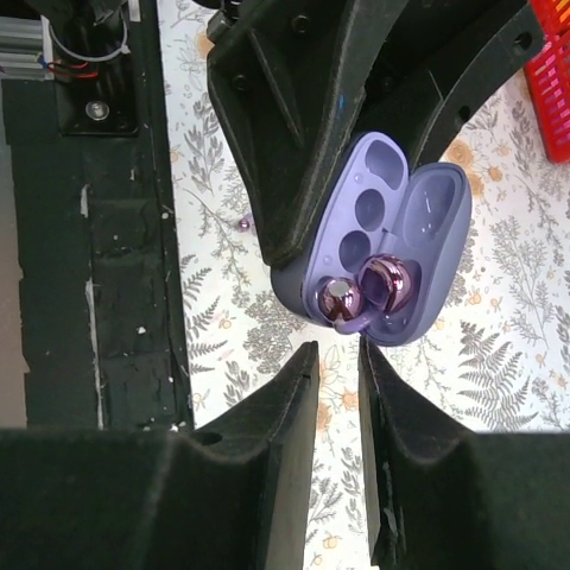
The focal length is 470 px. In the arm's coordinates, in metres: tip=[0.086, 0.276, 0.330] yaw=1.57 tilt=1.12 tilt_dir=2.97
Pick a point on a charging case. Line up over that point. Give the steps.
Charging case: at (415, 219)
Where the gripper would land: (236, 378)
Error right in the image ~ 0.022 m
Error up in the image ~ 0.042 m
Image right, in the arm's axes = (cos(yaw), sin(yaw)) = (cos(1.57), sin(1.57)) = (0.001, 1.000)
Image up, in the arm's axes = (-sin(yaw), cos(yaw)) = (-1.000, 0.001)
Move = error right * image right + error up * image up = 0.022 * (0.001, 1.000) + 0.042 * (-1.000, 0.001) = (-0.042, 0.022) m
Target = tip + move = (0.086, 0.276) + (-0.042, 0.022) = (0.044, 0.298) m
Length of the move = sqrt((-0.042)**2 + 0.022**2) = 0.047 m
Lined up before moving (within 0.02 m)? 0.047 >= 0.02, so no
